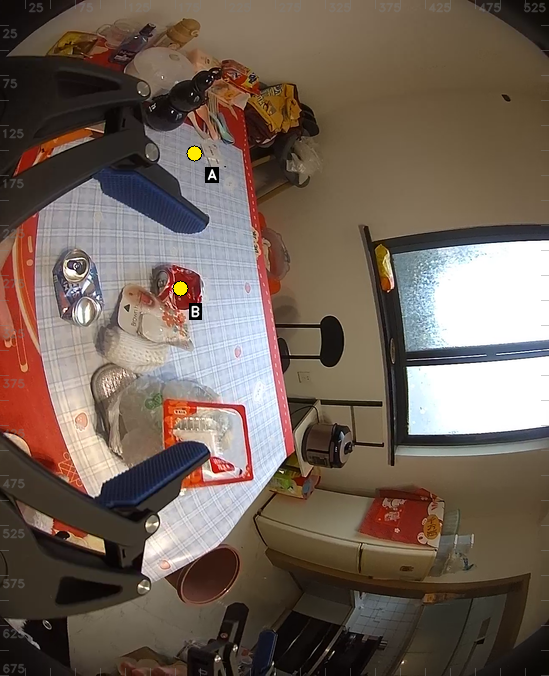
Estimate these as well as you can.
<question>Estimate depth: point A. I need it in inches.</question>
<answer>About 21.6 inches.</answer>
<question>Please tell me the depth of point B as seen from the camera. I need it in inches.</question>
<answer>About 19.6 inches.</answer>
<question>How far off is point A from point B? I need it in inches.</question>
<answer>About 16.0 inches.</answer>
